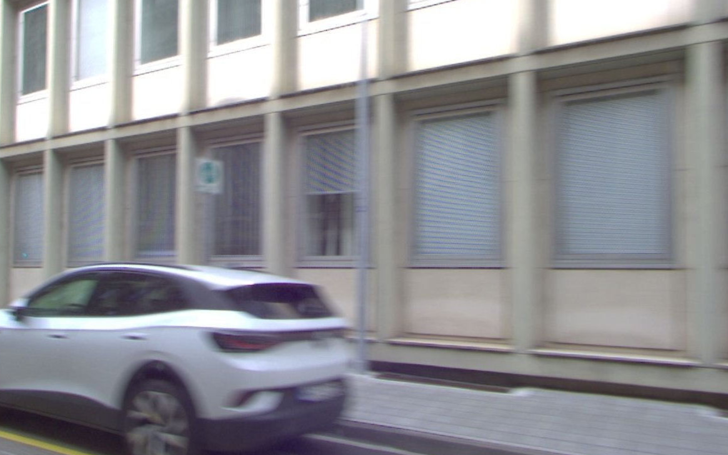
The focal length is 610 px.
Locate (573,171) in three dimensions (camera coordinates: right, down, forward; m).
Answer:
(2.65, -0.68, 8.34)

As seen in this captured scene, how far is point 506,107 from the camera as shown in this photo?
8.72 m

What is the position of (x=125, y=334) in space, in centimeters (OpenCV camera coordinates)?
(-193, 83, 474)

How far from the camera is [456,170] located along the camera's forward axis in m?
9.06

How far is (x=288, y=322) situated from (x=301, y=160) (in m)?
5.81

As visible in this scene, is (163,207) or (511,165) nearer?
(511,165)

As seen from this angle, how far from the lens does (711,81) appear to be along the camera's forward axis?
293 inches

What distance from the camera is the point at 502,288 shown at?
8600mm

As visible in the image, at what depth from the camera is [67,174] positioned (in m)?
12.7

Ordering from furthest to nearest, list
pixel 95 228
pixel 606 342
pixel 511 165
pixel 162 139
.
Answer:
pixel 95 228 > pixel 162 139 > pixel 511 165 > pixel 606 342

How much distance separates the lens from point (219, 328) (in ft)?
14.3

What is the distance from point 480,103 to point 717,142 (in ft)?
9.22

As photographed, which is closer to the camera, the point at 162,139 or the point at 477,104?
the point at 477,104

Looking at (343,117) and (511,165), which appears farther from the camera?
(343,117)

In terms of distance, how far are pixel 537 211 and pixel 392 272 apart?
211cm

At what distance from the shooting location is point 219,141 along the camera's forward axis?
35.5 feet

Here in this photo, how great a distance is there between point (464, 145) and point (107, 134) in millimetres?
7070

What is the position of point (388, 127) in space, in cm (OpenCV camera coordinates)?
(33, -140, 911)

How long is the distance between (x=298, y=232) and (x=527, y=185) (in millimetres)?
3669

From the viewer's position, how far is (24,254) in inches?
526

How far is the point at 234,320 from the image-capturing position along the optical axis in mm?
4432

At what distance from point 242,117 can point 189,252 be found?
250 centimetres

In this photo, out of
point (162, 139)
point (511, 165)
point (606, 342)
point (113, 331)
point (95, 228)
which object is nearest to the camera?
point (113, 331)
